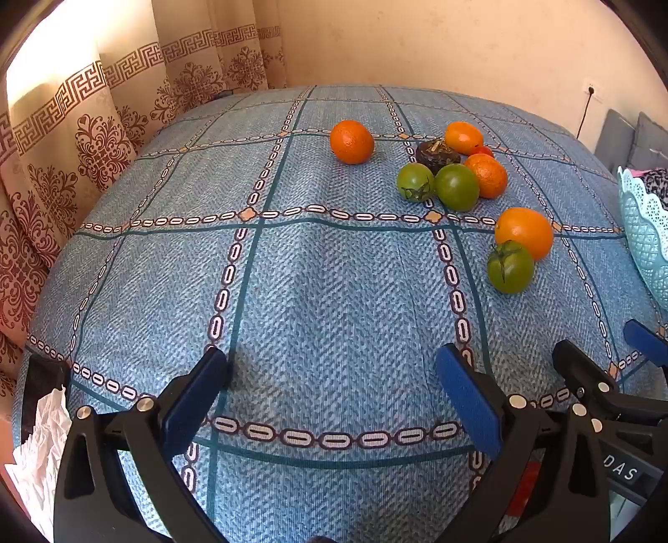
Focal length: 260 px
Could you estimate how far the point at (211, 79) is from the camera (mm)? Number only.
413
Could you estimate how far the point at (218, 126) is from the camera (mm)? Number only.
275
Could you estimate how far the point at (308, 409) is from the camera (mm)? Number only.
98
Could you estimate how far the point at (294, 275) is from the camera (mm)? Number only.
137
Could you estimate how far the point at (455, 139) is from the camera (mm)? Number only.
205
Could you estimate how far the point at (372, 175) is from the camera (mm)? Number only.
194
